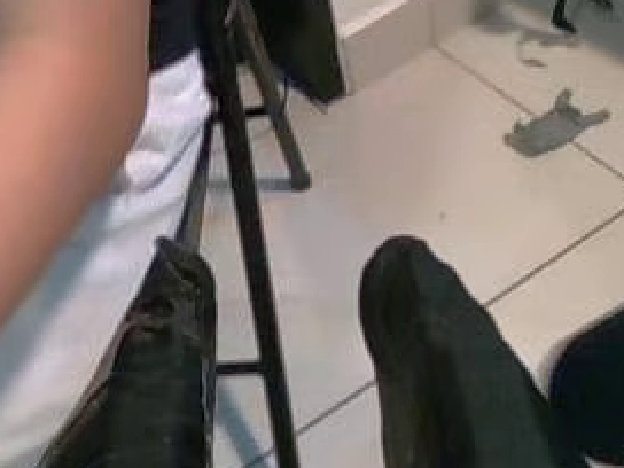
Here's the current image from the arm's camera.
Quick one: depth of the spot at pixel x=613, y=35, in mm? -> 1124 mm.
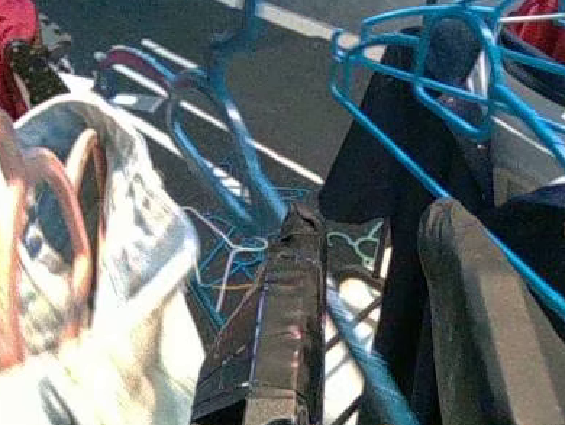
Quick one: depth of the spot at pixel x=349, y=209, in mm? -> 680 mm.
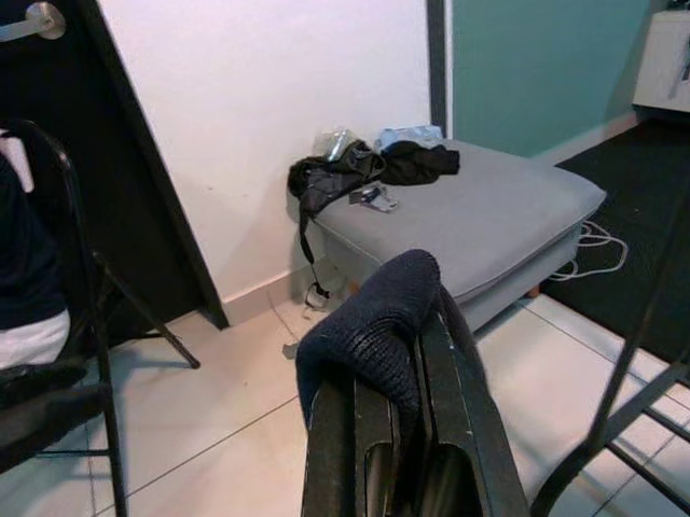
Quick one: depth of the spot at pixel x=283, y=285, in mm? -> 1328 mm.
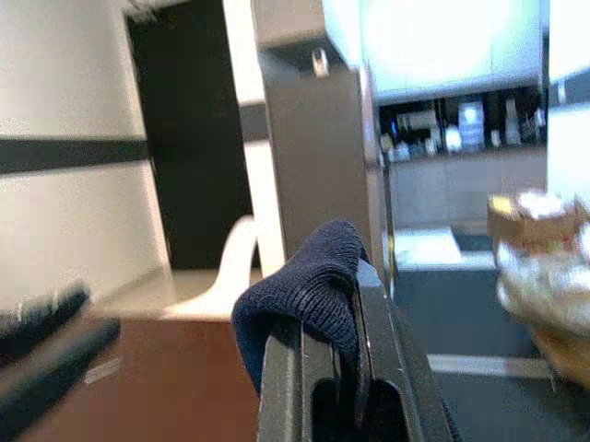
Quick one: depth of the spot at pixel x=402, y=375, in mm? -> 67 mm.
